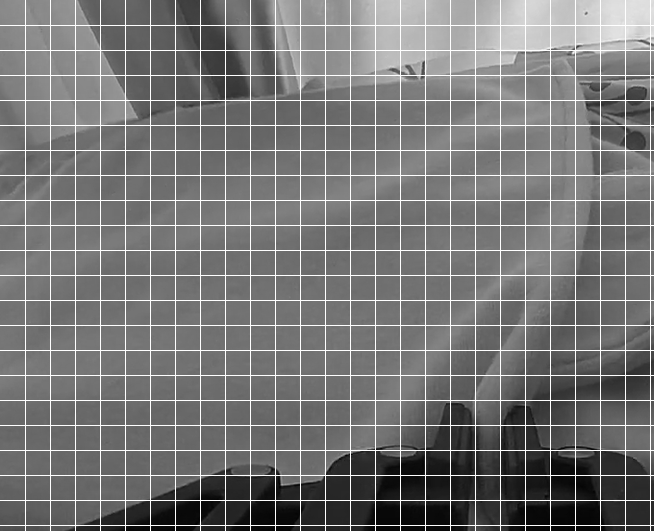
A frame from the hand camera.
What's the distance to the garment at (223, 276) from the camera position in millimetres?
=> around 243 millimeters
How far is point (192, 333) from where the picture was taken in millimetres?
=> around 224 millimeters
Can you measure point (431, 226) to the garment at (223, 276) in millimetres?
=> around 77 millimeters
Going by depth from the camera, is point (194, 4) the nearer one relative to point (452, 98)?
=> nope
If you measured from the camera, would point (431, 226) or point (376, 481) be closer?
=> point (376, 481)
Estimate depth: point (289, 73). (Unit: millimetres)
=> around 476 millimeters
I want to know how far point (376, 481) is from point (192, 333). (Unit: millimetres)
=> around 147 millimeters
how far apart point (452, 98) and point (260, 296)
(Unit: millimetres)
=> around 154 millimeters
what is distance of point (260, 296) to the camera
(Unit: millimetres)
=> around 226 millimeters
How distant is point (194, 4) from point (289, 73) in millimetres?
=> around 88 millimeters
